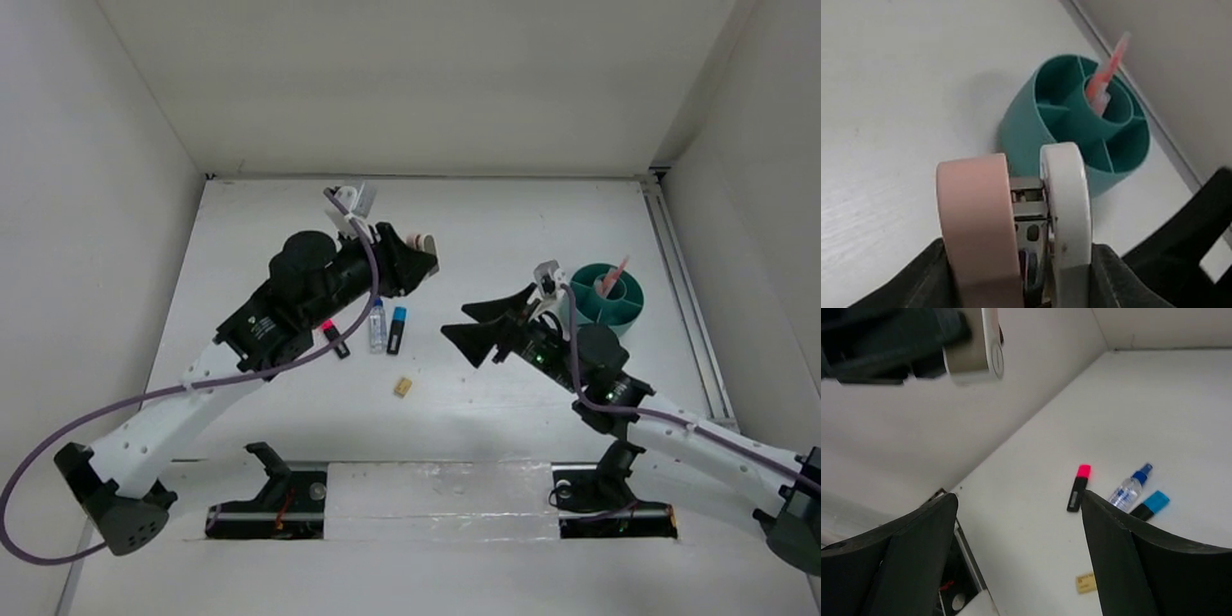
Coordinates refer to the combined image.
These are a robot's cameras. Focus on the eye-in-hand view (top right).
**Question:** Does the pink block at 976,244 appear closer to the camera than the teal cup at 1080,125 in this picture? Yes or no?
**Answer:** Yes.

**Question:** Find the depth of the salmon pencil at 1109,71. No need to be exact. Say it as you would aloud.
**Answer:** Fifty-seven centimetres.

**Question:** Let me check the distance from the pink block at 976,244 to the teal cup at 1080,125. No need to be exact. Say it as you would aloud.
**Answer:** Forty-six centimetres.

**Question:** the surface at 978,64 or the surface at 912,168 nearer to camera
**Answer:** The surface at 912,168.

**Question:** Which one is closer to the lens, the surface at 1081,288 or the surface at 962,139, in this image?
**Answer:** The surface at 1081,288.

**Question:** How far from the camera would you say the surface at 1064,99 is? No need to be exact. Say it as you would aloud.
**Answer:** Sixty centimetres.

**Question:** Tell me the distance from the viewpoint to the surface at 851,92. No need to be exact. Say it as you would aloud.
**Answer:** Fifty-six centimetres.

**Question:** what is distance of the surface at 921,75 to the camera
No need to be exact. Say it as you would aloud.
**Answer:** Sixty-two centimetres.

